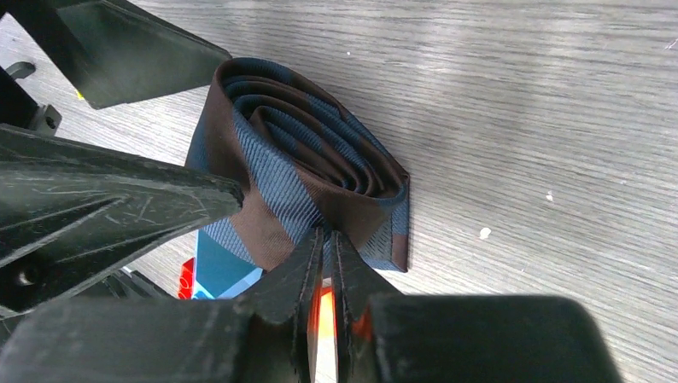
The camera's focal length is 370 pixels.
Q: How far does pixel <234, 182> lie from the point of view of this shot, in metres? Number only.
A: 0.128
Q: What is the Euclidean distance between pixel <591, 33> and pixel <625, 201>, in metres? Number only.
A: 0.056
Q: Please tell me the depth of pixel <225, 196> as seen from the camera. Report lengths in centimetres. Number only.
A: 12.4
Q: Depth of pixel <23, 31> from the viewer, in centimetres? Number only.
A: 33.2
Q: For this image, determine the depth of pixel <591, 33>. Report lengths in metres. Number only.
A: 0.114
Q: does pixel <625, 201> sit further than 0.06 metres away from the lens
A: yes
